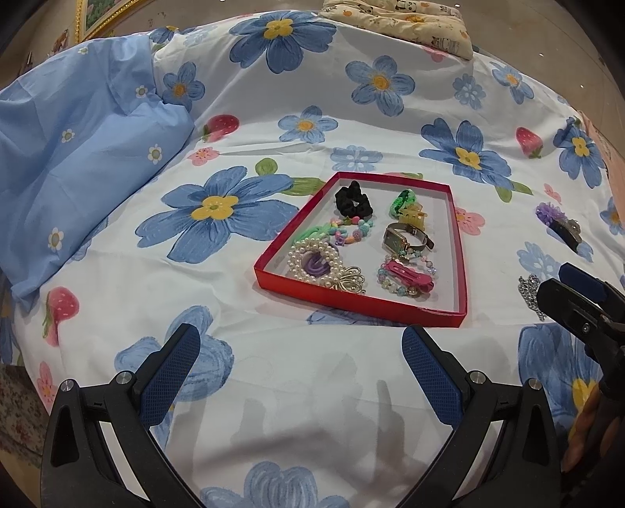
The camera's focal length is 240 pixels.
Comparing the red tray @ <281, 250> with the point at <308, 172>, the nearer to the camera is the red tray @ <281, 250>.
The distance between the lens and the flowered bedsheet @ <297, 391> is 13 centimeters.
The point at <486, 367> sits 12 centimeters from the camera.
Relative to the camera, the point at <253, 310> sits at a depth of 23 centimeters.
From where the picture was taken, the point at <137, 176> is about 44 centimeters away.
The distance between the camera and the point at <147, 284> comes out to 25 centimeters.
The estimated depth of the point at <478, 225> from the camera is 30 centimeters.
